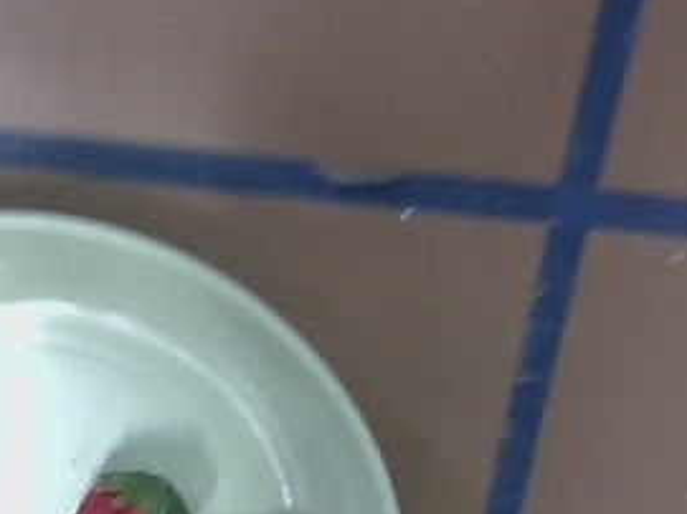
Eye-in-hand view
Query: Tell me how far it is between point (498,198) and point (252,393). [mm] Write numbers in words.
Result: Seventy-eight millimetres
Query: How far off is point (267,264) from whoever took this picture? [mm] Write numbers in words.
Result: Three hundred two millimetres
Query: How far away does point (130,92) sit from the point where this was shot? [mm] Write numbers in words.
Result: Two hundred eighty-eight millimetres
Query: Estimate the distance between the camera and point (386,502). [mm] Write numbers in words.
Result: Two hundred ninety-four millimetres
